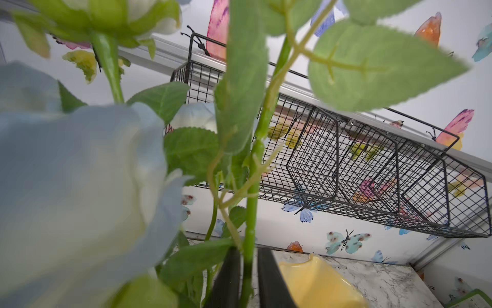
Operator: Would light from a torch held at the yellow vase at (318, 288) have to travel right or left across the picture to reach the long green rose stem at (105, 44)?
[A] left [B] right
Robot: [A]
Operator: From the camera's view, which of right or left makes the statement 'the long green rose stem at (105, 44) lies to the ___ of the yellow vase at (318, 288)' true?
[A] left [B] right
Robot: [A]
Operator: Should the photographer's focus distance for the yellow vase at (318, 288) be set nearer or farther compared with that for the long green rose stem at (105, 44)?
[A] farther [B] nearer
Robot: [A]
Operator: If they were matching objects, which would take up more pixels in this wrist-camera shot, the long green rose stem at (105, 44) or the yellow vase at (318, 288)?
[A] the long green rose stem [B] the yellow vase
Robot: [A]
